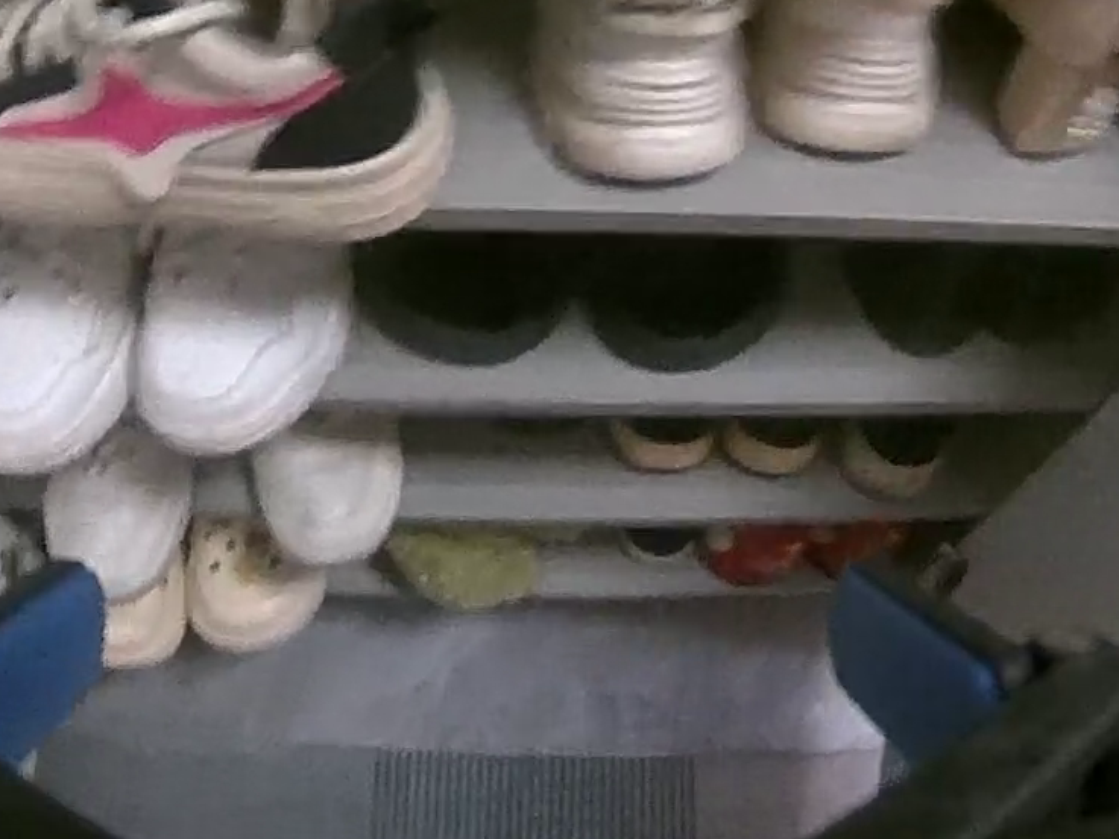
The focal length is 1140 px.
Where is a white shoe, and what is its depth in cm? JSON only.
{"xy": [243, 333], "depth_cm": 55.0}
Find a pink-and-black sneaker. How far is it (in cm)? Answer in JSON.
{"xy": [193, 65], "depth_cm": 39.3}
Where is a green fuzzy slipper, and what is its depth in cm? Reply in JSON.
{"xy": [454, 565], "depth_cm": 83.7}
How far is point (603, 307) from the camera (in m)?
0.613
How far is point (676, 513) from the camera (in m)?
0.763
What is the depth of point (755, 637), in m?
1.066
